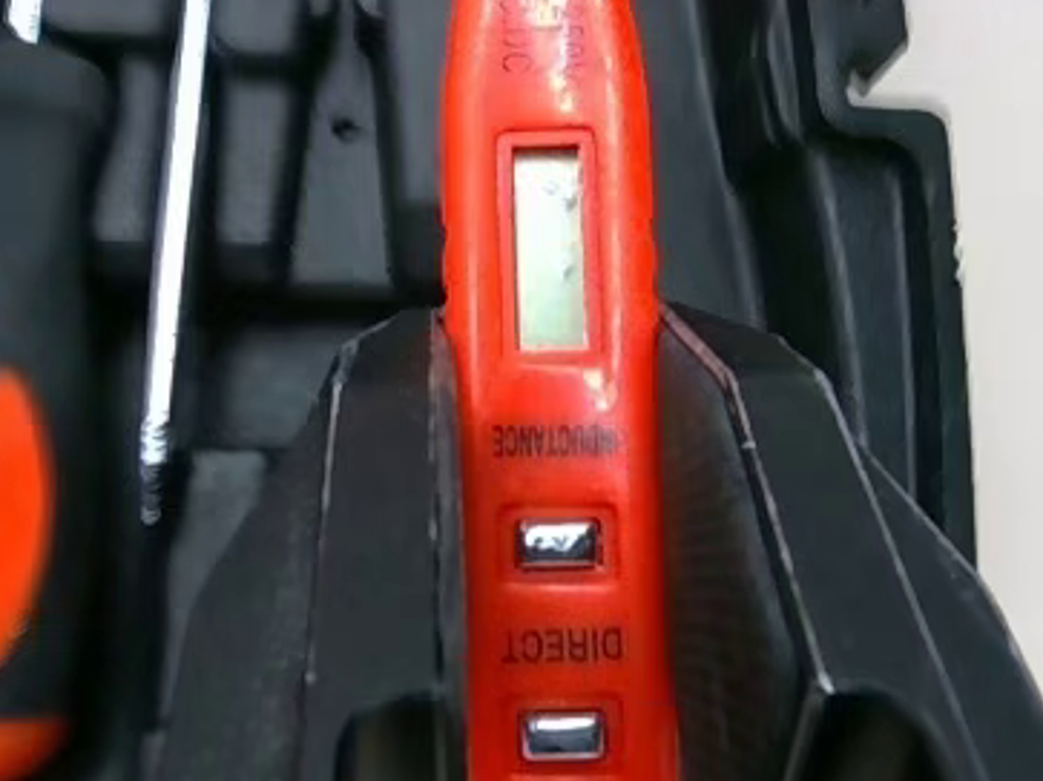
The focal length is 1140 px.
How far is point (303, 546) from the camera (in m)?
0.07
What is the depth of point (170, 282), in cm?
14.4
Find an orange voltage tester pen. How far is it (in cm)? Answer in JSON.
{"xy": [544, 119], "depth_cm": 9.5}
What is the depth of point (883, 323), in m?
0.15
